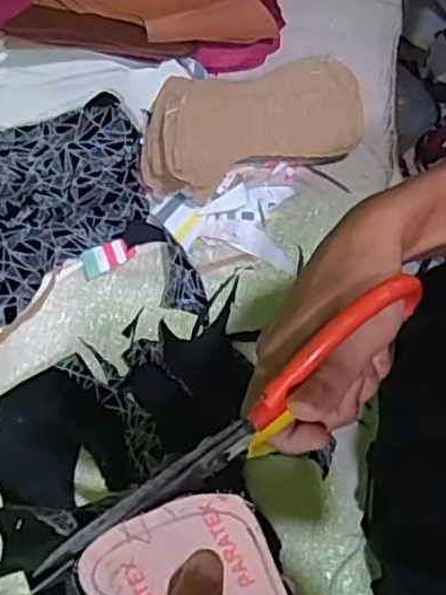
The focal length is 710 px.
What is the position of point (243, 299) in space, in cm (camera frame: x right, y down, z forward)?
(1.7, -0.1, 60.3)

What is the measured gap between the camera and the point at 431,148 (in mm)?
1335

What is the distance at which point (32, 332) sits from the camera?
595 mm

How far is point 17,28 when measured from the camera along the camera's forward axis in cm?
61.5

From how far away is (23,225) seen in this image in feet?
1.91

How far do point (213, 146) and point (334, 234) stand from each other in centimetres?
24.1

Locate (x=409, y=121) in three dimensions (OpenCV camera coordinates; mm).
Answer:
(354, -338, 1299)

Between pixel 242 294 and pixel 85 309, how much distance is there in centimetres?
13.2

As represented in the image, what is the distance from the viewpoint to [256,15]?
24.67 inches

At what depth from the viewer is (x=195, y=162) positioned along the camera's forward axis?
57.3 centimetres

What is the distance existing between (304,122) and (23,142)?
23.7 centimetres

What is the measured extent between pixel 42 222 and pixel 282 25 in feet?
0.97

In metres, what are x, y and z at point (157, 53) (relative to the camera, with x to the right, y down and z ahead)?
(-0.059, -0.222, 0.614)

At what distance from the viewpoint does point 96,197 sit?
0.58 metres

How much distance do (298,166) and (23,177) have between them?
236 millimetres

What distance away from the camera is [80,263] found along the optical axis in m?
0.61

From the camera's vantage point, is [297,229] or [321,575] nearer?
[321,575]

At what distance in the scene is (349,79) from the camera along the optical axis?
0.59 meters

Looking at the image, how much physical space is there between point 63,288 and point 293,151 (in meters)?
0.23
